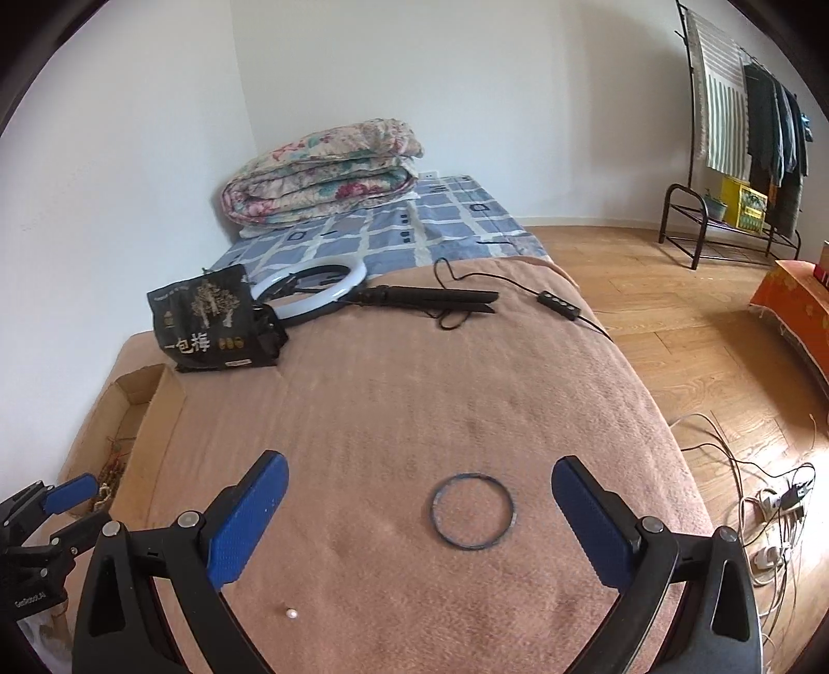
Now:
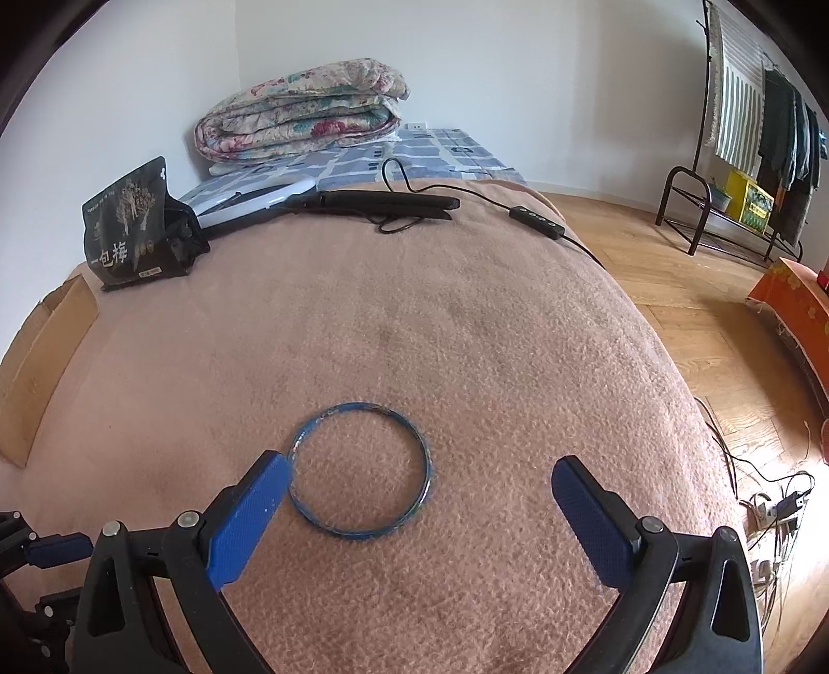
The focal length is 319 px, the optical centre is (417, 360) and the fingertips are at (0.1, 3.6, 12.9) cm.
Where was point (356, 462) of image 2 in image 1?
[473, 508]
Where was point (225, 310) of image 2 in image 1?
[338, 407]
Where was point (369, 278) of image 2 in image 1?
[448, 378]
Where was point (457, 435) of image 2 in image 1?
[526, 485]
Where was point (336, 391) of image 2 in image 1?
[451, 467]
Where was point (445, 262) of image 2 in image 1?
[499, 358]
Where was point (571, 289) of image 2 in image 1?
[587, 371]
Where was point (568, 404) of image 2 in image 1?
[587, 458]
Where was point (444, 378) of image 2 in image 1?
[514, 452]
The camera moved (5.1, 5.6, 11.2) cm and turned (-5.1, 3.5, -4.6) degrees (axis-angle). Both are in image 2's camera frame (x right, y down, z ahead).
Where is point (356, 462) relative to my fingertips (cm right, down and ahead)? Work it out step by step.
Same point in image 1: (473, 508)
Lens distortion: too large to triangulate
Estimated depth ~ 14.4 cm
Right of the camera ~ -2.9 cm
Down from the camera ~ 4.8 cm
From the fingertips = (right, down, depth) - fingertips = (-2.9, 4.8, 14.4) - (0.1, 3.6, 12.9) = (-3.0, 1.2, 1.5) cm
Is that point where the fingertips would close? maybe
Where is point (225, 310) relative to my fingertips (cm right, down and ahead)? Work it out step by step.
Same point in image 1: (338, 407)
Lens distortion: too large to triangulate
Estimated depth ~ 23.4 cm
Right of the camera ~ -16.3 cm
Down from the camera ~ -4.2 cm
From the fingertips = (right, down, depth) - fingertips = (-16.3, -4.2, 23.4) - (0.1, 3.6, 12.9) = (-16.4, -7.8, 10.5) cm
Is that point where the fingertips would close? no
